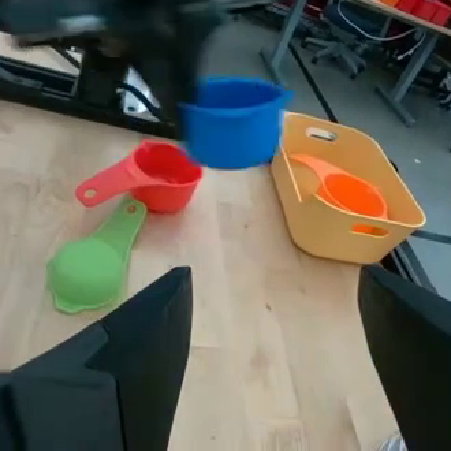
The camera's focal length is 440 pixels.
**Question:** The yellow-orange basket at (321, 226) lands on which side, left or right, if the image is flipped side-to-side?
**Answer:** Left.

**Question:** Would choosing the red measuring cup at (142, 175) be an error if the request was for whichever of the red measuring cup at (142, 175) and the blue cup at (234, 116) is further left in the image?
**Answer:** No.

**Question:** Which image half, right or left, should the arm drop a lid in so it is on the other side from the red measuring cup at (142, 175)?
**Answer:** Right.

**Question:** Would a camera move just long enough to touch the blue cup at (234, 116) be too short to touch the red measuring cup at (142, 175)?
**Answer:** Yes.

